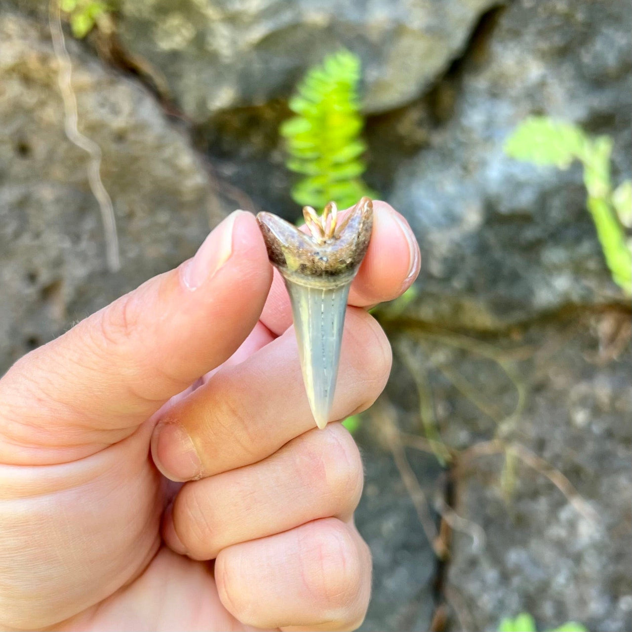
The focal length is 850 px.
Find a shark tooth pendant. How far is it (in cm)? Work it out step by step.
Position in the image: (319, 286)
Edges: (319, 426), (327, 205)
Span in pixels = sqrt((327 - 319)**2 + (426 - 205)**2) = 221 px
Actual span ~ 3.9 cm
Depth = focal length * actual span / span in pixels = 850 * 3.9 / 221 = 15.0 cm
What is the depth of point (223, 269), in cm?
14.5
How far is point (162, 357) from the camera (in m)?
0.15
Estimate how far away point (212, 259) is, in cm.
14.6
